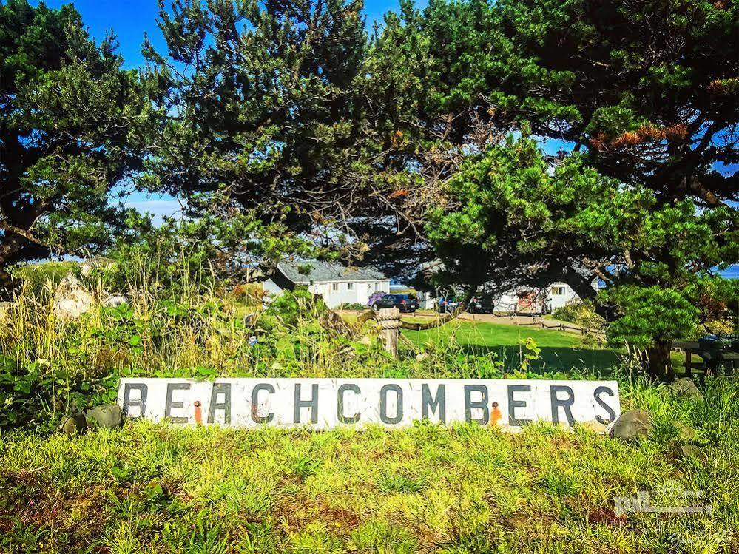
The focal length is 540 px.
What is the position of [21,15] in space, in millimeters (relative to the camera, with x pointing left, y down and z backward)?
(7916, -5962, -12305)

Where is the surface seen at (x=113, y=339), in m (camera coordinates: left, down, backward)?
(2.96, 0.72, -6.24)

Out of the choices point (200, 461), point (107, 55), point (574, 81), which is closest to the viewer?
point (200, 461)

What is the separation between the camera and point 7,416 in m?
4.79

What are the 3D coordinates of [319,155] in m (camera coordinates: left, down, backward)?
(0.91, -2.24, -9.98)

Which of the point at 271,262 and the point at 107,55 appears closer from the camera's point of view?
the point at 271,262

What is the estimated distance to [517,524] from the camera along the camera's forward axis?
3.31 meters

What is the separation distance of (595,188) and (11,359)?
735 centimetres

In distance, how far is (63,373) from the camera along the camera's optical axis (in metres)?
5.34

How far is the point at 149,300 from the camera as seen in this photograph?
7.26 meters

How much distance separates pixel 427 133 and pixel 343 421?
7.16 m

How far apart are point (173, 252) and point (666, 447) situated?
744cm

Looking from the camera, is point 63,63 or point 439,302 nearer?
point 439,302

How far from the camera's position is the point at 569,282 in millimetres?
9398

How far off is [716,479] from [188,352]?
524cm

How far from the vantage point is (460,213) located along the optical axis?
8.23m

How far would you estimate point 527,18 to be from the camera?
925 centimetres

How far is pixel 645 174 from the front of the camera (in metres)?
9.33

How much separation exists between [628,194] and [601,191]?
405 millimetres

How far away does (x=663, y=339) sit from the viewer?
6.82m

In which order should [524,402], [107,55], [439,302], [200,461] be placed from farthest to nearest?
[107,55] > [439,302] > [524,402] > [200,461]

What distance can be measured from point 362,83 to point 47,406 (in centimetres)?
718

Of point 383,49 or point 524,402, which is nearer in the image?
point 524,402
